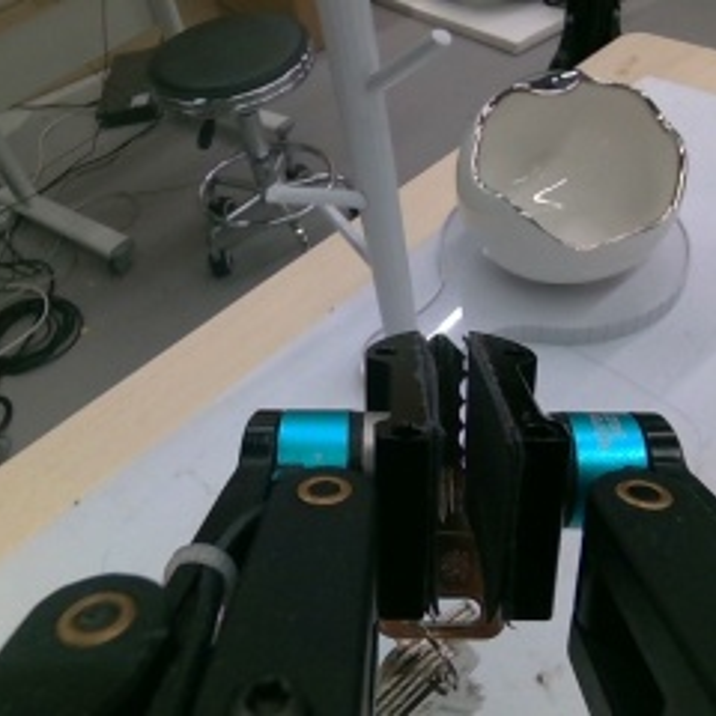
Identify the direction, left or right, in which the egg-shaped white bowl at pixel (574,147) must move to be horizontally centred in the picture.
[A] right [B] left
B
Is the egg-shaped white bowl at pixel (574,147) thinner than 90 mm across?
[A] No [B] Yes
A
